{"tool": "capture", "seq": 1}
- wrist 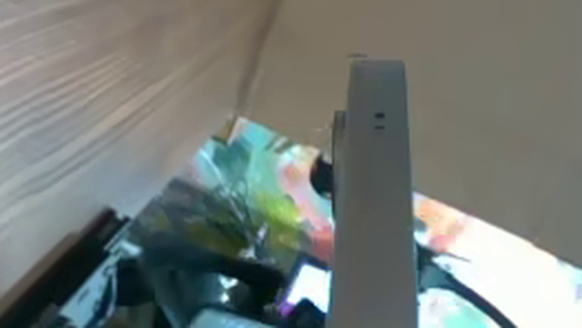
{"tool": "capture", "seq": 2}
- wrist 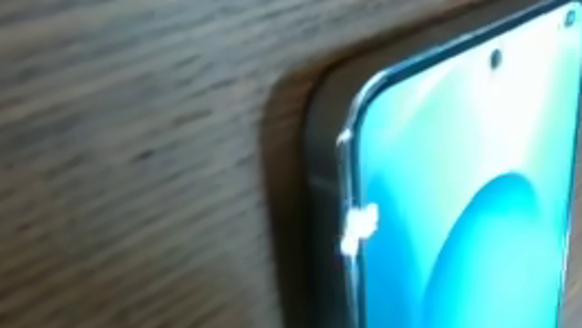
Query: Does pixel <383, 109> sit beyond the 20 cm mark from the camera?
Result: no
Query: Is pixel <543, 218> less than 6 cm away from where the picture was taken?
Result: no
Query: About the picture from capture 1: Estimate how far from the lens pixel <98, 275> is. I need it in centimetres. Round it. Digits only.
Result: 55
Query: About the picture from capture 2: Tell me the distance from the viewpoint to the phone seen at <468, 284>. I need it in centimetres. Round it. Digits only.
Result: 12
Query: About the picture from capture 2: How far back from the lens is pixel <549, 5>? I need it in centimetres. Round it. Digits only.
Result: 12
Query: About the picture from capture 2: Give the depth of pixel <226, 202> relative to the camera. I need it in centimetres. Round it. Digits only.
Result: 8
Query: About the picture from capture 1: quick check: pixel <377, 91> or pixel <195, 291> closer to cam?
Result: pixel <377, 91>
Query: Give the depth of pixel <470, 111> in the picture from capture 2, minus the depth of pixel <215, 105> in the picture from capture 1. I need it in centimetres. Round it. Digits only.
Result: -72
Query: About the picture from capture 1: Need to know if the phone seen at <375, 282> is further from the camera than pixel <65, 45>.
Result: no
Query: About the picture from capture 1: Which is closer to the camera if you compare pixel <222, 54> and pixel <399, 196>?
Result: pixel <399, 196>
